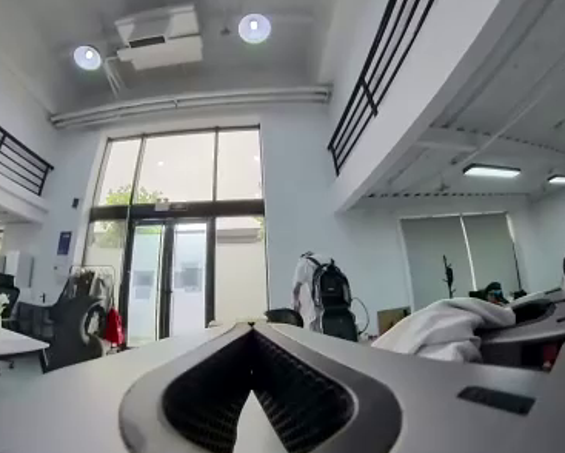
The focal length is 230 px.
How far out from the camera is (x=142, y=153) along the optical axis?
4.075m

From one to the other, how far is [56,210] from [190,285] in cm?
317.3

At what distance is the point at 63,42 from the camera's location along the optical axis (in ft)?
8.674

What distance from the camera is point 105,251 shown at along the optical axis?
3.529 m

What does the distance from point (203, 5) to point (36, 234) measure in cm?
557.7

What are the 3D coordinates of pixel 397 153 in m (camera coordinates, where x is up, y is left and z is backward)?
(0.753, -1.242, -2.313)

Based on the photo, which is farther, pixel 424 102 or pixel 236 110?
pixel 236 110

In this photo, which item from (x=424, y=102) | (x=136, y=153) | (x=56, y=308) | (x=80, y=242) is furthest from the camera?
(x=136, y=153)

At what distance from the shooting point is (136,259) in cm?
361.6

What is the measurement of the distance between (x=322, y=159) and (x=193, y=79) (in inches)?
128.62

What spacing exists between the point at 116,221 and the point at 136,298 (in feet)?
4.909

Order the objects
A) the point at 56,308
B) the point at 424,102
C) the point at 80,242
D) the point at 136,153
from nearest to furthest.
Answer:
the point at 424,102 < the point at 56,308 < the point at 80,242 < the point at 136,153

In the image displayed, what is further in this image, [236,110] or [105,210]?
[236,110]

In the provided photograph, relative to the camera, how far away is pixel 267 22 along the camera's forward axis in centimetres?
282.3

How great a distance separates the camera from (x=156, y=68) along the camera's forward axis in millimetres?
3878

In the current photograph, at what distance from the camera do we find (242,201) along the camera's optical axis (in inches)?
159.14

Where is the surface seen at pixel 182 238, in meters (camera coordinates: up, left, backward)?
(-0.222, 1.738, -3.817)

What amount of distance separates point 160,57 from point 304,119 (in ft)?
9.882

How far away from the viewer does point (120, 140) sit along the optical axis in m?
4.111

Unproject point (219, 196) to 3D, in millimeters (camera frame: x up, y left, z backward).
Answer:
(539, 1135, -4049)

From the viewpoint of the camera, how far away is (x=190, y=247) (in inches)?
149.74

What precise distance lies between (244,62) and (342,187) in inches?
136.80

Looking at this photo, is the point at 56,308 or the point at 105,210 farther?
the point at 105,210
